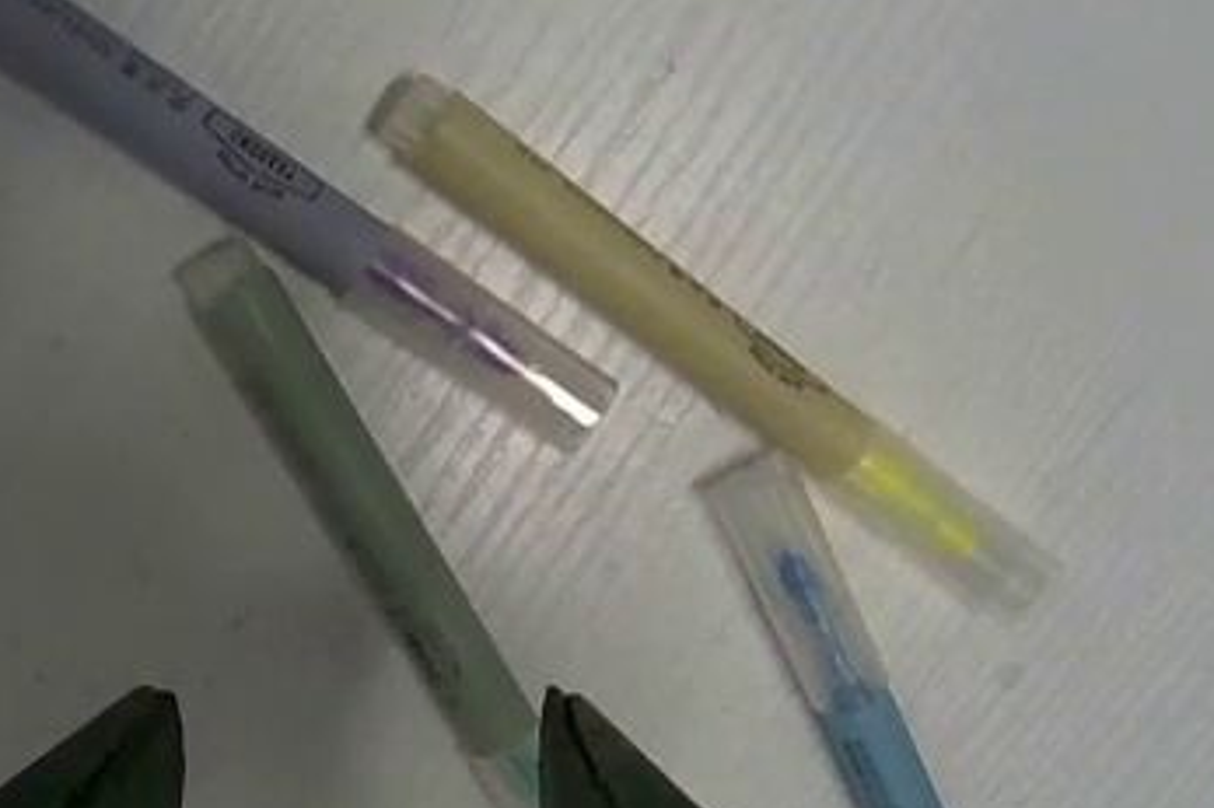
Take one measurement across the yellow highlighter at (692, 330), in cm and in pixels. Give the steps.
Actual span ≈ 12.2 cm
Edge pixels: (385, 94), (1037, 595)
Span in the image = √((1037 - 385)² + (595 - 94)²) = 822 px
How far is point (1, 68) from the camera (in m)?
0.178
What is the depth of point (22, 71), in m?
0.177
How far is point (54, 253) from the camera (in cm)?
18.4
